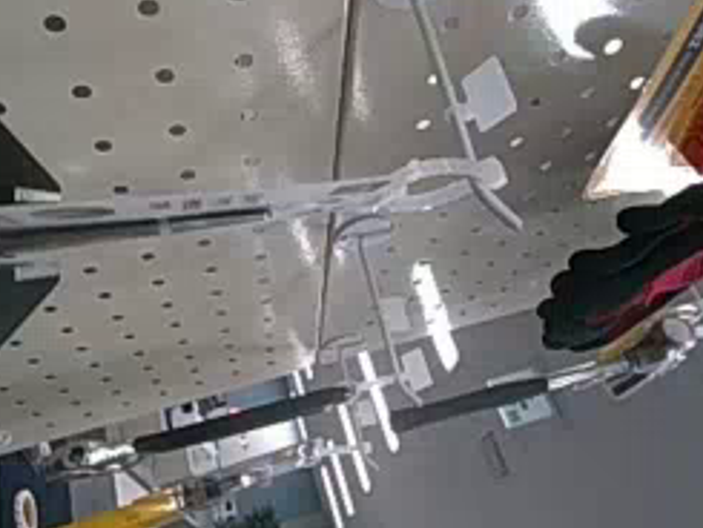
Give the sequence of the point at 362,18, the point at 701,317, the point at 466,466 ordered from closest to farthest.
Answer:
the point at 362,18 < the point at 701,317 < the point at 466,466

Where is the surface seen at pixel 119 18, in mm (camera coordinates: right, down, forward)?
(-73, -77, 189)

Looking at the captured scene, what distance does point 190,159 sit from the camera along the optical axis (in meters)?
0.256

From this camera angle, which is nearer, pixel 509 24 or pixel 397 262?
pixel 509 24

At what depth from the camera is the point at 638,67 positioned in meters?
0.305

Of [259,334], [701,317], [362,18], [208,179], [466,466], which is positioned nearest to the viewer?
[362,18]

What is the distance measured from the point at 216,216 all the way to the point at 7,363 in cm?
27.7

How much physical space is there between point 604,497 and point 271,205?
2.580 m

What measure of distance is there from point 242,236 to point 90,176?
0.304 feet

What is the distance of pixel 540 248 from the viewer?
471 millimetres

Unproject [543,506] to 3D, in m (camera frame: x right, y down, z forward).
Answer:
(0.824, 1.048, 2.772)

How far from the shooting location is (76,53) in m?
0.194

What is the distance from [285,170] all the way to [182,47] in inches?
3.53

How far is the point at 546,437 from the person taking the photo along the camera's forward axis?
2.730 meters

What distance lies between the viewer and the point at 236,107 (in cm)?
23.9

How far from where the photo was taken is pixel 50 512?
1763 mm

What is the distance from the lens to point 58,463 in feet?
0.916

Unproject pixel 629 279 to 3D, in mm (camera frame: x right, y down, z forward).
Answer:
(144, 8, 333)

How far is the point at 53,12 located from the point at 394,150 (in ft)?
0.541

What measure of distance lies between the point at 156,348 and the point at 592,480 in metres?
2.422

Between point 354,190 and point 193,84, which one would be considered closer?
point 354,190

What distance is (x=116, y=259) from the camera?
0.987ft

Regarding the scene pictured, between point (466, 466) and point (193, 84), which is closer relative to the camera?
point (193, 84)
